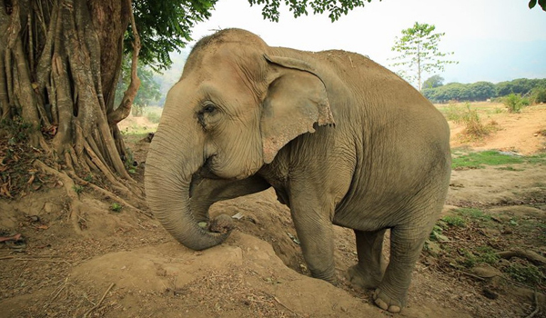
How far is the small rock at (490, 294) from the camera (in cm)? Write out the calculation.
Opposite edges: (482, 290), (498, 297)
True size: about 25.4 cm
Size in pixels = sqrt((498 - 482)^2 + (297 - 290)^2) = 17 px
Focal length: about 330 px
Depth = focal length * true size / size in pixels = 330 * 25.4 / 17 = 493.1 cm
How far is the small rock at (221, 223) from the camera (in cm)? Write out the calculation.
Opposite edges: (208, 226), (234, 226)
True size: about 27.2 cm
Size in pixels = 234 - 208 = 26 px
Depth = focal length * true size / size in pixels = 330 * 27.2 / 26 = 345.2 cm
